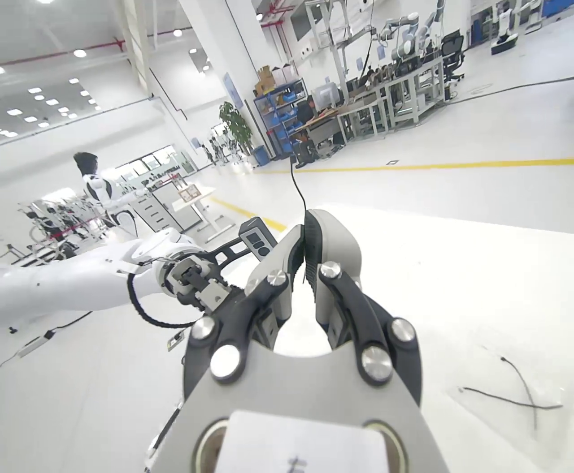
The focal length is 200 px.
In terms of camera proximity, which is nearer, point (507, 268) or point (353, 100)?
point (507, 268)

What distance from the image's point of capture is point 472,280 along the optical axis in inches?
15.00

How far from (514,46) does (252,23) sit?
5665 mm

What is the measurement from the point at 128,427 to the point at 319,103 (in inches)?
185.63

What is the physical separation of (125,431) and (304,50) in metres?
7.020

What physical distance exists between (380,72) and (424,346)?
4.347 metres

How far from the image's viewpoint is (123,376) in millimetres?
1383

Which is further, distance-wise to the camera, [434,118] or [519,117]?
[434,118]

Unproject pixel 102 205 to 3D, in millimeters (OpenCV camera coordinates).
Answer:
(-2181, -170, 2164)

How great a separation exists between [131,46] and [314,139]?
569.9cm

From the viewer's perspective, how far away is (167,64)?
556.1cm

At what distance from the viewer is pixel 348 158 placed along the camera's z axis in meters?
3.418

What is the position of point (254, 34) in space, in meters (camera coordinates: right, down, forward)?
(-1.002, -3.804, 4.070)

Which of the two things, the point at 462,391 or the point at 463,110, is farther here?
the point at 463,110

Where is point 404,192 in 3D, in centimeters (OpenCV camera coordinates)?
(100.2, -28.7, 198.6)

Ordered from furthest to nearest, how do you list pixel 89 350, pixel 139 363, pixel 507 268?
pixel 89 350 → pixel 139 363 → pixel 507 268

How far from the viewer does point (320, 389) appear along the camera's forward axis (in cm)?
5.2

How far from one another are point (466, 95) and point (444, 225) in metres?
4.438

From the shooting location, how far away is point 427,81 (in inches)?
143.10

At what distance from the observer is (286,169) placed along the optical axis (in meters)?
4.298

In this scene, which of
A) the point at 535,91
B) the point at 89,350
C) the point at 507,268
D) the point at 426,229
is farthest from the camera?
the point at 535,91

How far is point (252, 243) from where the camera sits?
306 millimetres

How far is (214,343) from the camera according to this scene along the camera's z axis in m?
0.065
